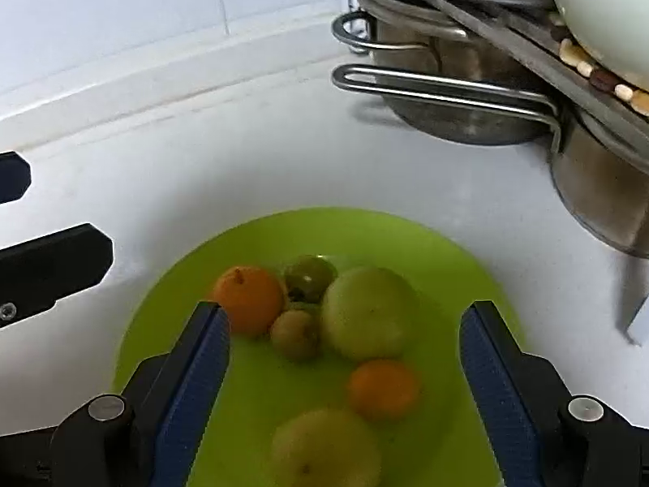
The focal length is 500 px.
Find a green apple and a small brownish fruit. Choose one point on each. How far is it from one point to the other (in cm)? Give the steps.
Green apple: at (369, 322), depth ≈ 23.4 cm
Small brownish fruit: at (296, 333), depth ≈ 24.8 cm
Gap in the image plane ≈ 3.8 cm
Depth gap = 24.8 - 23.4 = 1.4 cm
Straight-line distance = √(gap in the image plane² + depth gap²) = √(3.8² + 1.4²) = 4.0 cm
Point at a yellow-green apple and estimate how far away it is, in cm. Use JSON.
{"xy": [326, 460], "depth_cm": 17.3}
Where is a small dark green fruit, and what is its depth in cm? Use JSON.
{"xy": [308, 272], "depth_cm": 27.8}
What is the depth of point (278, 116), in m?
0.448
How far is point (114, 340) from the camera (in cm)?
27.6
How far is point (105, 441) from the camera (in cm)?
6.4
